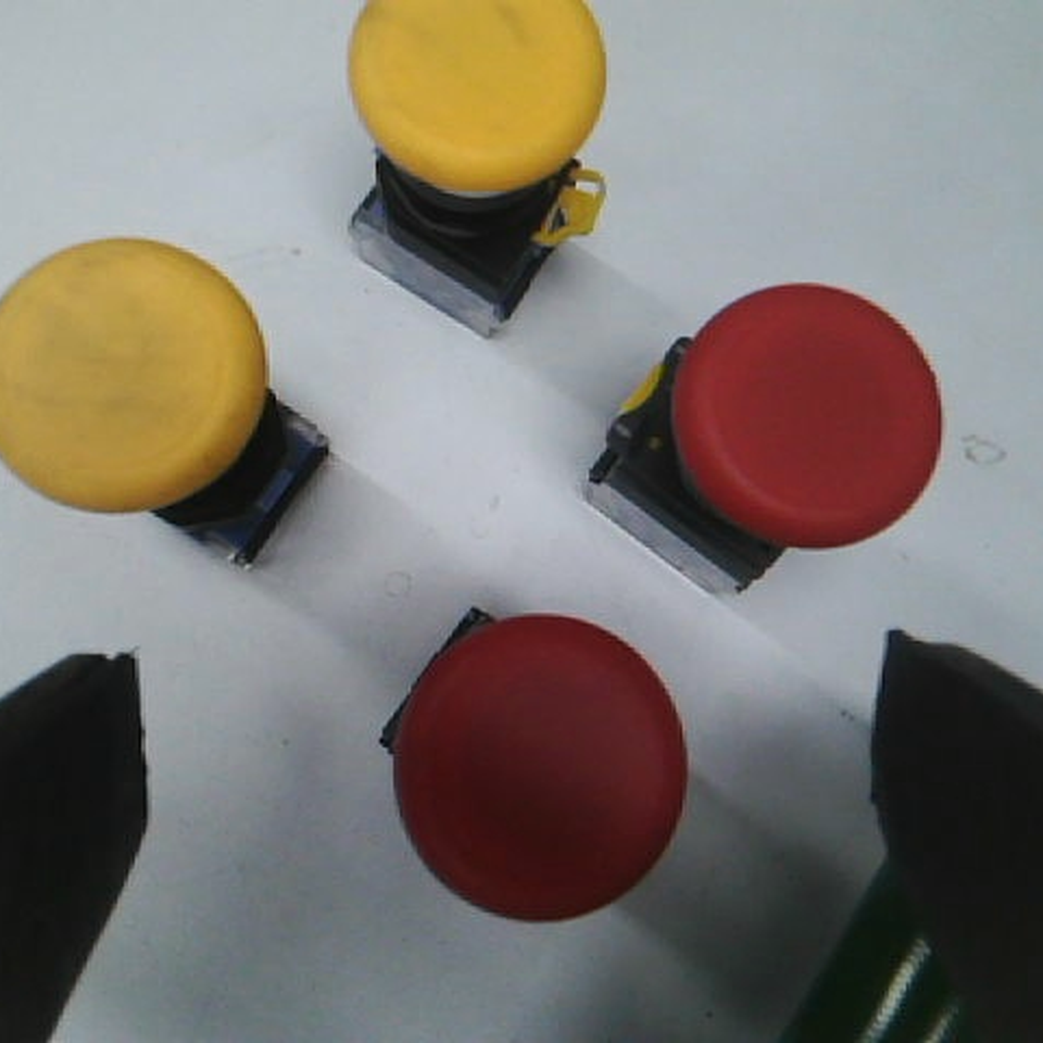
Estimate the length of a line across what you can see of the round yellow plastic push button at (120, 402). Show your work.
True span ≈ 3.7 cm
Endpoints: (120, 240), (120, 509)
Apparent span = 509 - 240 = 269 px
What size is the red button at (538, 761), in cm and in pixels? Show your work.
True span ≈ 3.7 cm
Endpoints: (510, 620), (569, 915)
Apparent span = sqrt((569 - 510)^2 + (915 - 620)^2) = 301 px
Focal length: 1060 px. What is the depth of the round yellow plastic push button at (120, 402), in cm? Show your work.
Depth = focal length * true span / apparent span = 1060 * 3.7 / 269 = 14.6 cm
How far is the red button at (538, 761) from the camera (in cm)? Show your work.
Depth = focal length * true span / apparent span = 1060 * 3.7 / 301 = 13.0 cm
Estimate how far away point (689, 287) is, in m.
0.231
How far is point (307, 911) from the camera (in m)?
0.201
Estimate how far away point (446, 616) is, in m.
0.213
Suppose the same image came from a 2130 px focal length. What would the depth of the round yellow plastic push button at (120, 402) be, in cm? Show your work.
Depth = focal length * true span / apparent span = 2130 * 3.7 / 269 = 29.3 cm
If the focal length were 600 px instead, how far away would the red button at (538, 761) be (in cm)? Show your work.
Depth = focal length * true span / apparent span = 600 * 3.7 / 301 = 7.4 cm
